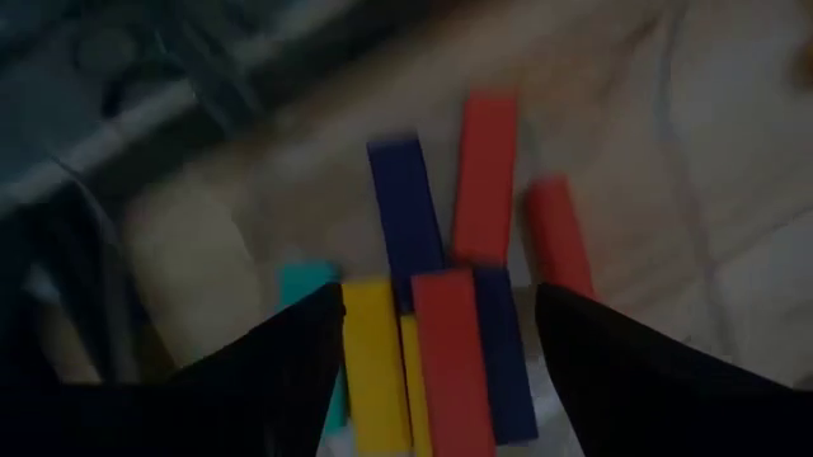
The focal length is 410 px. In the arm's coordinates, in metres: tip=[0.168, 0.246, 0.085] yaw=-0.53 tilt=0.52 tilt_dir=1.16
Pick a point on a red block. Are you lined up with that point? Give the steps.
Red block: pixel (441, 290)
Where the gripper would land: (444, 302)
Error right in the picture ≈ -0.001 m
Error up in the picture ≈ 0.005 m
Picture right, in the arm's axes = (cos(yaw), sin(yaw)) = (cos(-0.53), sin(-0.53)) = (0.863, -0.506)
Picture up, in the arm's axes = (-sin(yaw), cos(yaw)) = (0.506, 0.863)
Move = error right × picture right + error up × picture up = -0.001 × (0.863, -0.506) + 0.005 × (0.506, 0.863) = (0.002, 0.005) m
Goal = tip + move = (0.168, 0.246) + (0.002, 0.005) = (0.170, 0.251) m
Distance to move = √(0.002² + 0.005²) = 0.005 m
Lined up (within 0.02 m)? 0.005 < 0.02, so yes
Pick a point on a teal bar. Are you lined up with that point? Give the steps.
Teal bar: pixel (302, 277)
Where the gripper would land: (444, 302)
Error right in the picture ≈ -0.062 m
Error up in the picture ≈ 0.011 m
Picture right, in the arm's axes = (cos(yaw), sin(yaw)) = (cos(-0.53), sin(-0.53)) = (0.863, -0.506)
Picture up, in the arm's axes = (-sin(yaw), cos(yaw)) = (0.506, 0.863)
Move = error right × picture right + error up × picture up = -0.062 × (0.863, -0.506) + 0.011 × (0.506, 0.863) = (-0.048, 0.041) m
Goal = tip + move = (0.168, 0.246) + (-0.048, 0.041) = (0.120, 0.287) m
Distance to move = √((-0.048)² + 0.041²) = 0.063 m
Lined up (within 0.02 m)? 0.063 ≥ 0.02, so no
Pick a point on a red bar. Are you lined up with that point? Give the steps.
Red bar: pixel (563, 262)
Where the gripper would land: (444, 302)
Error right in the picture ≈ 0.050 m
Error up in the picture ≈ 0.016 m
Picture right, in the arm's axes = (cos(yaw), sin(yaw)) = (cos(-0.53), sin(-0.53)) = (0.863, -0.506)
Picture up, in the arm's axes = (-sin(yaw), cos(yaw)) = (0.506, 0.863)
Move = error right × picture right + error up × picture up = 0.050 × (0.863, -0.506) + 0.016 × (0.506, 0.863) = (0.051, -0.011) m
Goal = tip + move = (0.168, 0.246) + (0.051, -0.011) = (0.219, 0.235) m
Distance to move = √(0.051² + (-0.011)²) = 0.052 m
Lined up (within 0.02 m)? 0.052 ≥ 0.02, so no
